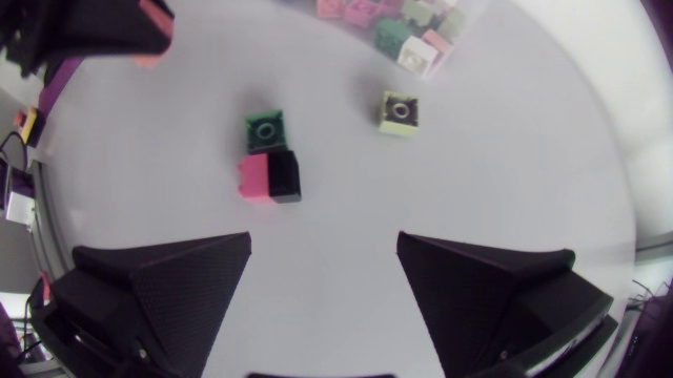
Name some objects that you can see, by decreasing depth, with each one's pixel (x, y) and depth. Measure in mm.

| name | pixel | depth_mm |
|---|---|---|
| green toy block | [390, 37] | 202 |
| pink toy block | [362, 14] | 199 |
| white toy block | [417, 57] | 198 |
| green toy block | [399, 111] | 190 |
| green toy block | [265, 131] | 185 |
| clear plastic container | [419, 35] | 178 |
| pink toy block | [430, 37] | 173 |
| black toy block | [283, 166] | 164 |
| pink toy block | [253, 188] | 160 |
| green toy block | [422, 13] | 150 |
| green toy block | [453, 24] | 140 |

